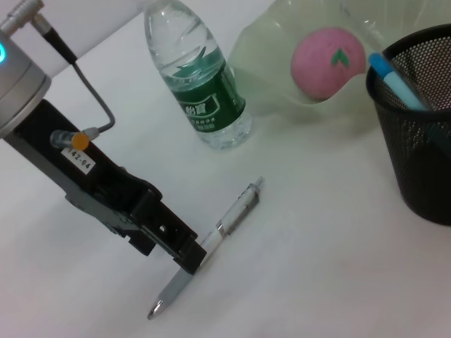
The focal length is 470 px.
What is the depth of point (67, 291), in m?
0.431
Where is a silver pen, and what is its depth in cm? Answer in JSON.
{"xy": [227, 220], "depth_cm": 39.2}
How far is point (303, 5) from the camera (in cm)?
52.0
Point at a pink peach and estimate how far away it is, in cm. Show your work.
Position in the image: (327, 60)
Edges: (296, 83), (356, 38)
Apparent size = sqrt((356 - 296)^2 + (83 - 38)^2) = 75 px
Actual size: about 6.5 cm
Depth = focal length * actual size / apparent size = 470 * 6.5 / 75 = 40.7 cm
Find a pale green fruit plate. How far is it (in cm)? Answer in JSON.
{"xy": [278, 49], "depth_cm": 51.2}
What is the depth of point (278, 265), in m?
0.353
